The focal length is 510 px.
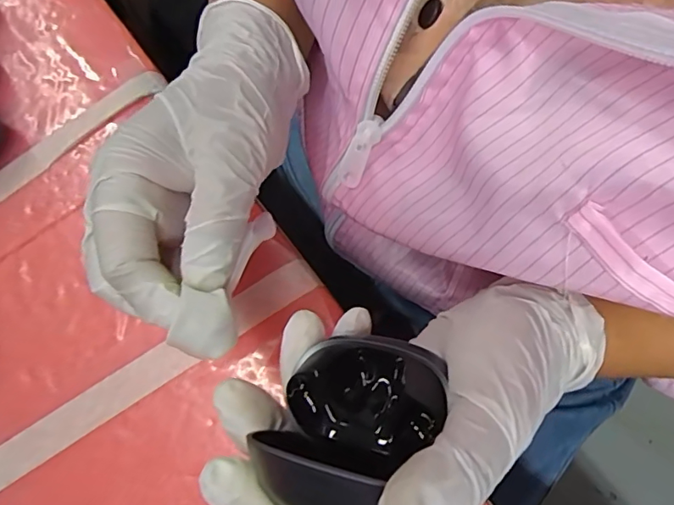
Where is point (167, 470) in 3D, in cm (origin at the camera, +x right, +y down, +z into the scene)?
(-7.7, 10.2, 24.5)

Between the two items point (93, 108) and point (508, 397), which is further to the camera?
point (93, 108)

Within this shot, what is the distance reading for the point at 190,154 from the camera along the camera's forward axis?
19.7 cm

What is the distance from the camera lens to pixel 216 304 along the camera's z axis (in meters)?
0.18

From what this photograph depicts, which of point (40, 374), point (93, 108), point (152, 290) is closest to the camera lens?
point (152, 290)

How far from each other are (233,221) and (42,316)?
0.505ft

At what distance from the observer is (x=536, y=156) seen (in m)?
0.15

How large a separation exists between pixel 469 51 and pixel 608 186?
0.216 ft

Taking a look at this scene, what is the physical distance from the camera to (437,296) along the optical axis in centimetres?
27.7

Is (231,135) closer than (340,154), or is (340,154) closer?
(231,135)

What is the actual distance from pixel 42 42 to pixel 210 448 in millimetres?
280

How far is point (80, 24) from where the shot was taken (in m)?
0.34

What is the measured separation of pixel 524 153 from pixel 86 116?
26.9 cm

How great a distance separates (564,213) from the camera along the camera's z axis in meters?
0.14

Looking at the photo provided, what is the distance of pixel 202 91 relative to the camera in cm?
20.4

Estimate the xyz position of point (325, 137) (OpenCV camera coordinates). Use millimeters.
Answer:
(-4, -56, 249)

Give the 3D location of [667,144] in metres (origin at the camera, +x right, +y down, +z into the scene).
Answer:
(0.085, -0.028, 0.123)

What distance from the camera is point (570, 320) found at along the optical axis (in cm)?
17.8

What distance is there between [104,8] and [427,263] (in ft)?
0.89

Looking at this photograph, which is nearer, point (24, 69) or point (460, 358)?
point (460, 358)

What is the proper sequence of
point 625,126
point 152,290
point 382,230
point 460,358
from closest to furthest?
point 625,126 < point 460,358 < point 152,290 < point 382,230

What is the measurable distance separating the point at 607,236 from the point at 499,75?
0.06 m

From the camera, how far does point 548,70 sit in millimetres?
152
